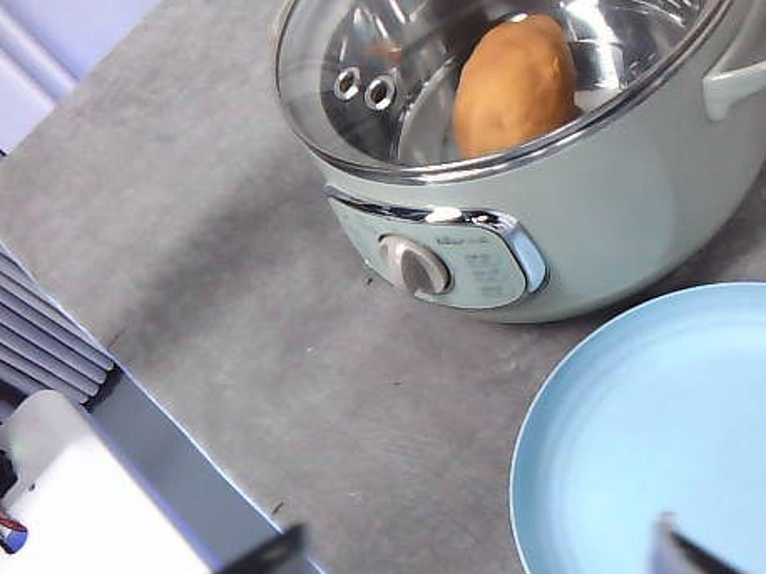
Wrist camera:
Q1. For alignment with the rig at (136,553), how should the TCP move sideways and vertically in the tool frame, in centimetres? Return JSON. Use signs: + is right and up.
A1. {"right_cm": -21.0, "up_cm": -18.3}

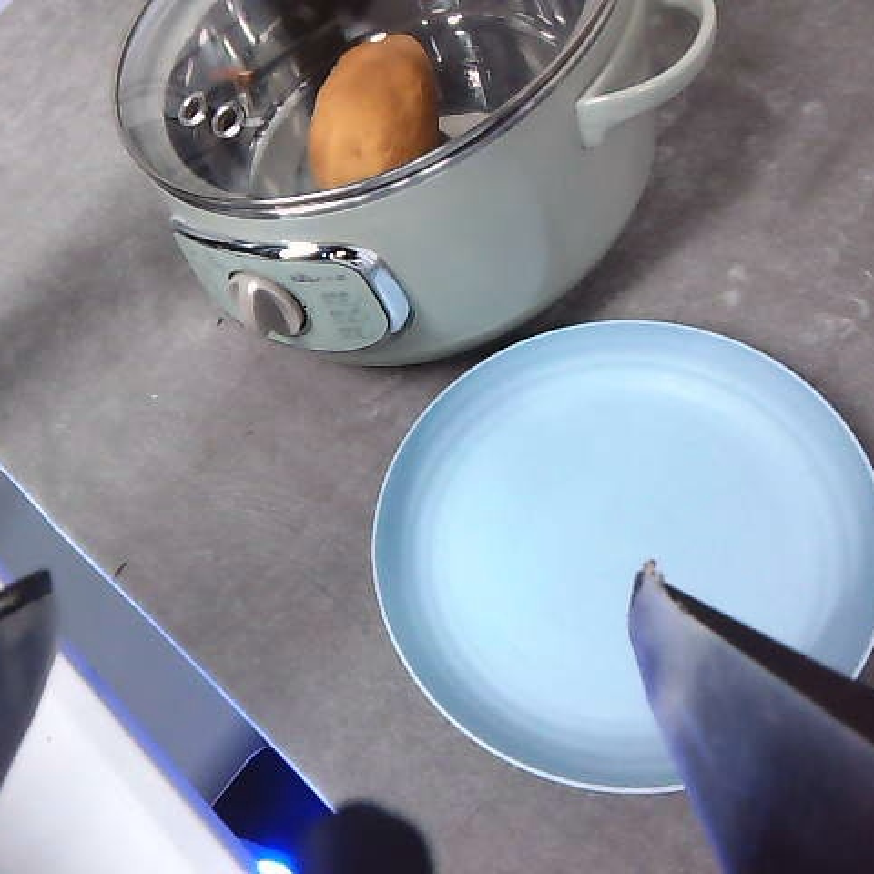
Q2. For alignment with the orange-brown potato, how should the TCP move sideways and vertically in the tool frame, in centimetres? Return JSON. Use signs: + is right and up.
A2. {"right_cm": 1.3, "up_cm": 7.5}

